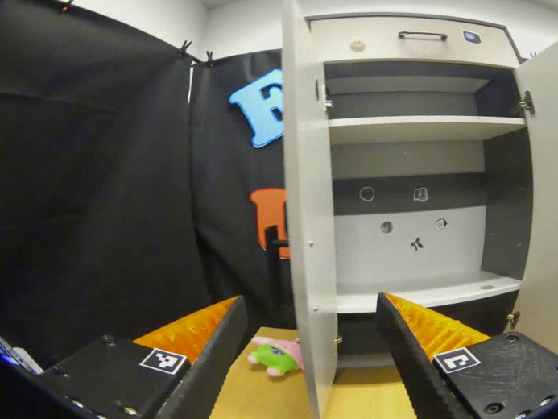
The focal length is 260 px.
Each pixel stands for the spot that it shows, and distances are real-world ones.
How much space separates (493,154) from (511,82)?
248 millimetres

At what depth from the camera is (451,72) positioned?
410mm

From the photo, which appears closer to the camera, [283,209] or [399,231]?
[399,231]

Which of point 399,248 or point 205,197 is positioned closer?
point 399,248

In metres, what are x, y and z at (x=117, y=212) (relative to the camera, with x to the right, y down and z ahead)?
(-0.512, 0.022, 0.698)

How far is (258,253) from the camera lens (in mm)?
990

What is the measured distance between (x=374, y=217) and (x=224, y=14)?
180.7 centimetres

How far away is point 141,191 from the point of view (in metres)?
0.78

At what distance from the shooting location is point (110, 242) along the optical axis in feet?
2.20

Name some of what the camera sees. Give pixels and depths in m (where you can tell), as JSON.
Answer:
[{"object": "plush toy", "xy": [276, 357], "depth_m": 0.627}, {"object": "floor", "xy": [264, 417]}]

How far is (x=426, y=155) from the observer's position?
627 mm

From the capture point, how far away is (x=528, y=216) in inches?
14.49

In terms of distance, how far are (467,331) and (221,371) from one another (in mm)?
109

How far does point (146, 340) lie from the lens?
89 millimetres

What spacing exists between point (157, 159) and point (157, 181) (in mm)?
90

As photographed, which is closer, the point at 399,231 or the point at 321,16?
the point at 321,16

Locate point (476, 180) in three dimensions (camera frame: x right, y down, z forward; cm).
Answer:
(57.8, -8.7, 59.3)

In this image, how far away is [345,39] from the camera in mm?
391
